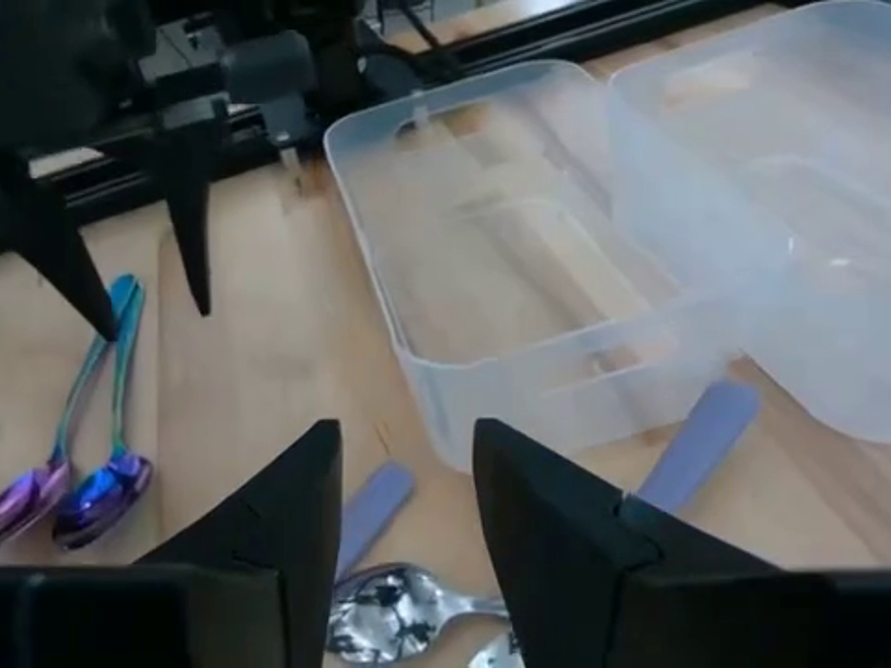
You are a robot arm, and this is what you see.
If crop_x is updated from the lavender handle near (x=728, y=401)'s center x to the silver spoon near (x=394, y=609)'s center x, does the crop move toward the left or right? Left
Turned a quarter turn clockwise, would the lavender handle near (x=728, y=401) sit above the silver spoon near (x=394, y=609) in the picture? No
